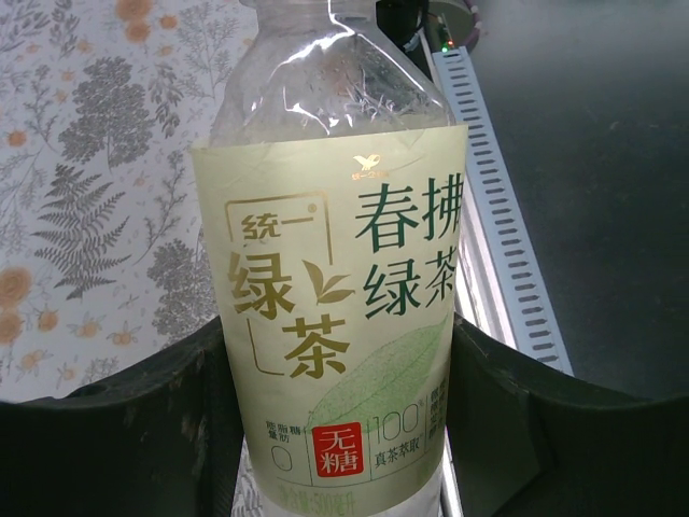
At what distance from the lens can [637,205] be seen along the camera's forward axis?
16.01 inches

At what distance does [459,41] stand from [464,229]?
0.23m

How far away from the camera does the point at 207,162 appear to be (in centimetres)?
8.3

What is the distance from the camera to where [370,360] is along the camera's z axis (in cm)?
9.5

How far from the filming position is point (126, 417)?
2.52 inches

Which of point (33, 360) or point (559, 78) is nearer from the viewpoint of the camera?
point (33, 360)

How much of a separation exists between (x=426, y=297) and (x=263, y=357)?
0.129 ft

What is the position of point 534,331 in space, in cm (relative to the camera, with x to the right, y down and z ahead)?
(17.2, 6.4, 37.2)

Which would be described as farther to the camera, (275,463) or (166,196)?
(166,196)

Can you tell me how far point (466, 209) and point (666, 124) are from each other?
23.5 cm

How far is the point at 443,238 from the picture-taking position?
94 millimetres

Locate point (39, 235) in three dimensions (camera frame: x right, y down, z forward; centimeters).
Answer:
(-30.7, -2.5, 42.6)

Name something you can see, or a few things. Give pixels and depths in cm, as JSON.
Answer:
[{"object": "pale-label bottle", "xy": [334, 323], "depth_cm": 9.0}]

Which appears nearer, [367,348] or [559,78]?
[367,348]

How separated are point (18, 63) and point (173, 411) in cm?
61.2

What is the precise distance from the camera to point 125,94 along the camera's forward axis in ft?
1.57

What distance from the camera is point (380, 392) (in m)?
0.10

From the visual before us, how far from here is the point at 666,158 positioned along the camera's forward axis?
42.1cm
